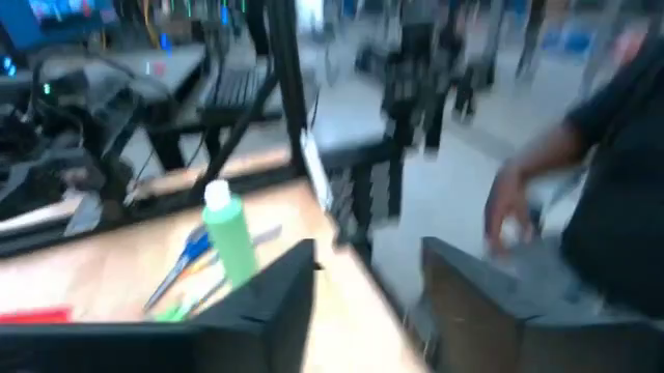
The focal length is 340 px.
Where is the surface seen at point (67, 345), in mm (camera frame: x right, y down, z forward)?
(-28, 16, 35)

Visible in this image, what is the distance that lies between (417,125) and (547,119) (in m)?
2.520

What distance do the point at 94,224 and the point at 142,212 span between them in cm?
8.0

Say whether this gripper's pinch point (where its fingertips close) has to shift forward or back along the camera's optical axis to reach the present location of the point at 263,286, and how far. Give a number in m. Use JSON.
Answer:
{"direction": "back", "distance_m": 0.038}

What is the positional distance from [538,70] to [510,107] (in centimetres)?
110.1

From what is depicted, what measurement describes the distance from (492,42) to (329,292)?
3.665 metres

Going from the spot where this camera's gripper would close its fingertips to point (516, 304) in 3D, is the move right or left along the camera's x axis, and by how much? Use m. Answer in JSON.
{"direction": "right", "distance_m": 0.024}

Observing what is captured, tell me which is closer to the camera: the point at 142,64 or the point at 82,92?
the point at 82,92

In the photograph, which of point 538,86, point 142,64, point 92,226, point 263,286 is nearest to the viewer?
point 263,286

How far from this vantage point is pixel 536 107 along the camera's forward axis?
9.629 ft

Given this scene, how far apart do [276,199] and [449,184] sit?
163.0 cm

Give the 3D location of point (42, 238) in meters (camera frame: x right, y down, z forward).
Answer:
(-0.519, 0.087, 0.588)

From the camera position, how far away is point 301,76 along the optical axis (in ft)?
2.029

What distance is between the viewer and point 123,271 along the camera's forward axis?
528 millimetres

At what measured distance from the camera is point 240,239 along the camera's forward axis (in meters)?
0.424

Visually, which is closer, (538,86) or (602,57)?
(602,57)

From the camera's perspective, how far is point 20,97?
0.421 meters

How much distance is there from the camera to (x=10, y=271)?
0.548 m

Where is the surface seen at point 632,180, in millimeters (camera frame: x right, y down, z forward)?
(409, -12, 456)

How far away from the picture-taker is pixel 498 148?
2.395 m

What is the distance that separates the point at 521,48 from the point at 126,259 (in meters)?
4.006

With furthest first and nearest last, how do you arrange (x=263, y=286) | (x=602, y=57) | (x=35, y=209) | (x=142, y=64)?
1. (x=602, y=57)
2. (x=142, y=64)
3. (x=35, y=209)
4. (x=263, y=286)

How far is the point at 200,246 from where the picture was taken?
1.827 ft

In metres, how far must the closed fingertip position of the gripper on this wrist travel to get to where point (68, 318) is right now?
0.479

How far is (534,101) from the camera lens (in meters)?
3.048

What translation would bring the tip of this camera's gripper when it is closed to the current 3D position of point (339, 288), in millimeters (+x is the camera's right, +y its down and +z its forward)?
(-3, 119, 358)
